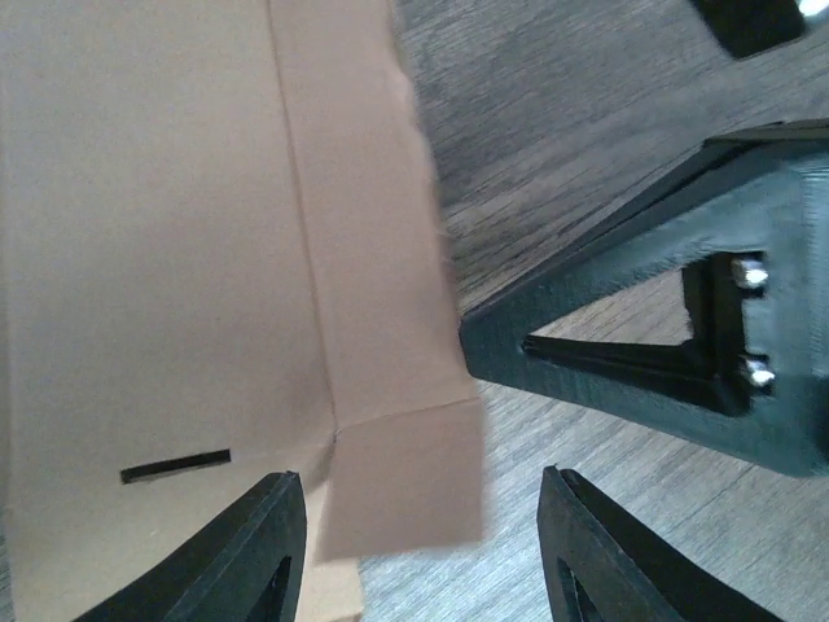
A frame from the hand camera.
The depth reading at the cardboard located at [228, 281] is 7 inches.
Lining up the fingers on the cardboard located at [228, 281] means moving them 3 inches to the left and 0 inches up.
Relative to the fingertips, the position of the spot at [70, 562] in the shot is lower.
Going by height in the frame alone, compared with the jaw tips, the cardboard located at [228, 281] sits higher.
